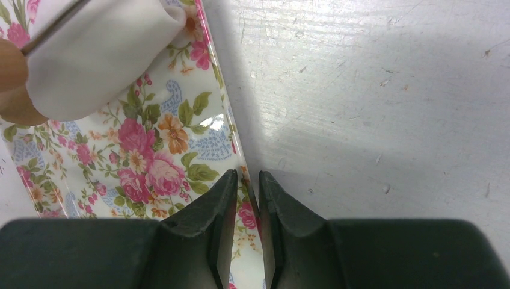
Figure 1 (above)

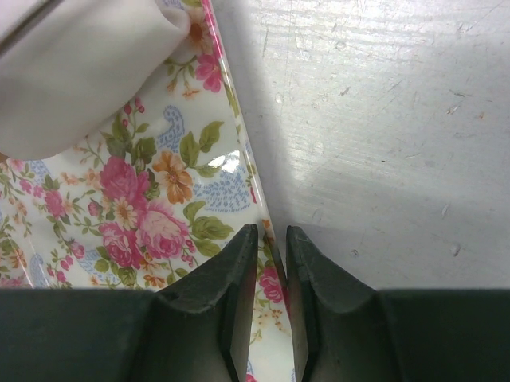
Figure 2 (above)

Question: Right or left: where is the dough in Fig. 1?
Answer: left

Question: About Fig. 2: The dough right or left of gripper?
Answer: left

